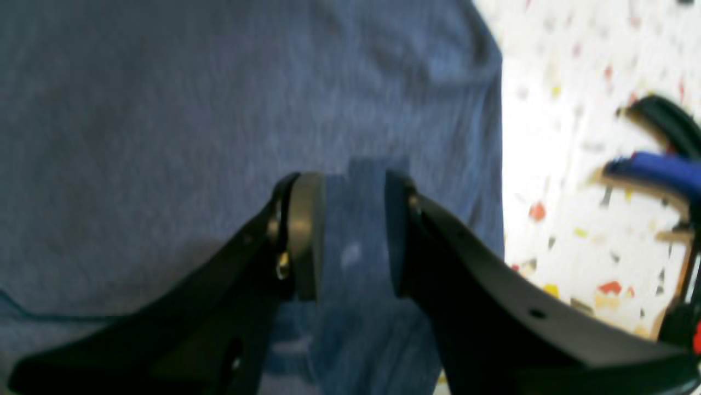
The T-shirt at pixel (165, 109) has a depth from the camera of 180 mm.
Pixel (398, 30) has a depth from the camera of 203 mm.
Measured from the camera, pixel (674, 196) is 228 mm away.
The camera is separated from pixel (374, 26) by 202 mm.
